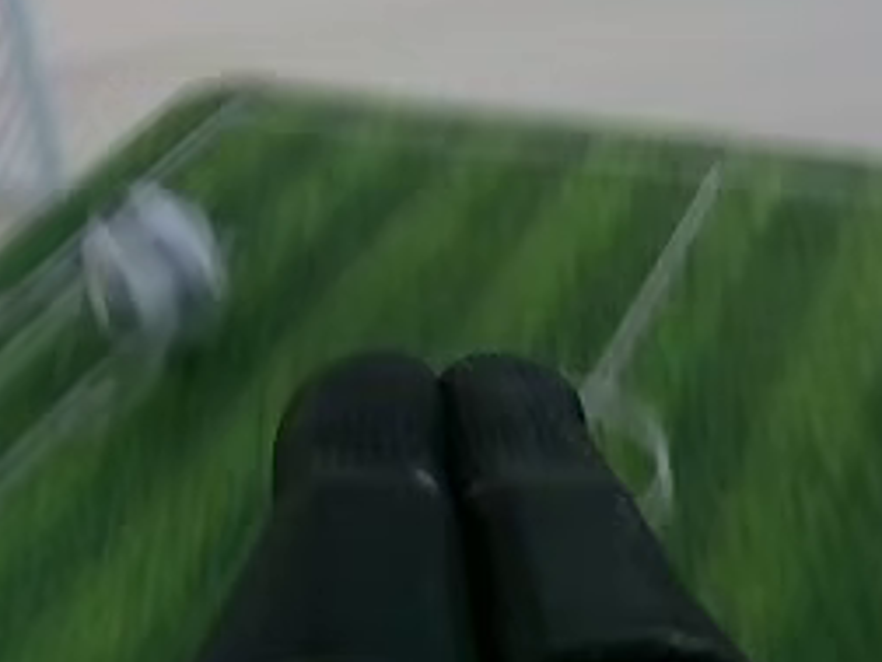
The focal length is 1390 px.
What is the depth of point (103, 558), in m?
0.186
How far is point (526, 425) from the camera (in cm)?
8.7
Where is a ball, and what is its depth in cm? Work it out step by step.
Location: (148, 250)
Edges: (139, 187), (166, 350)
Span in the image = √((166 − 139)² + (350 − 187)²) = 165 px
Physical span ≈ 2.8 cm
Distance from the camera = focal length × physical span / span in the image = 1390 × 2.8 / 165 = 23.6 cm
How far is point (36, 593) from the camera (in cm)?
18.2
